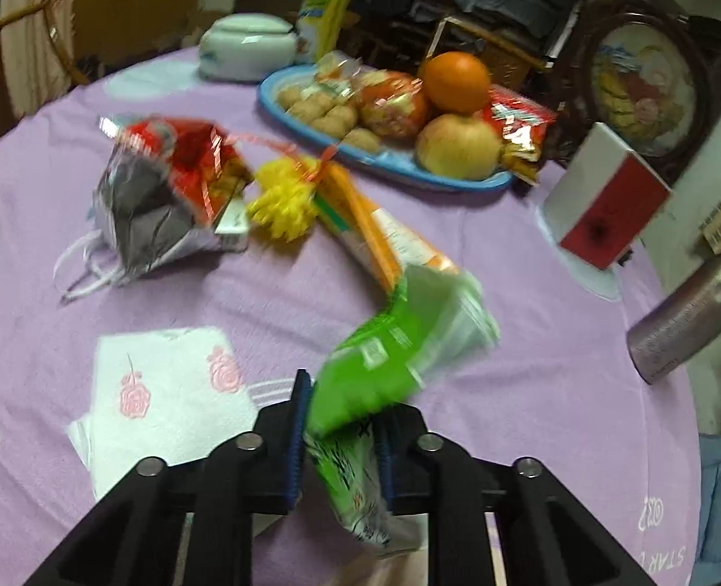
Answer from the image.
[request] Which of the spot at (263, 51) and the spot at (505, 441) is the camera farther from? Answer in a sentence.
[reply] In this photo, of the spot at (263, 51) and the spot at (505, 441), the more distant one is the spot at (263, 51).
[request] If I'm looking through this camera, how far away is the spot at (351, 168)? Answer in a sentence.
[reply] The depth of the spot at (351, 168) is 27.2 cm.
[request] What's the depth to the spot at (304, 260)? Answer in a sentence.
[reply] In this image, the depth of the spot at (304, 260) is roughly 19.7 cm.
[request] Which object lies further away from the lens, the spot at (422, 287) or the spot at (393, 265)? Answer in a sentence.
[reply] Comparing how far the spot at (422, 287) and the spot at (393, 265) are from the camera, the farther is the spot at (393, 265).
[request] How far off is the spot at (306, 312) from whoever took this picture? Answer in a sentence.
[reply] The distance from the camera to the spot at (306, 312) is 17.5 cm.
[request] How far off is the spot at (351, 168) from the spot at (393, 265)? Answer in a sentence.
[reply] The distance separating the spot at (393, 265) and the spot at (351, 168) is roughly 13.7 cm.
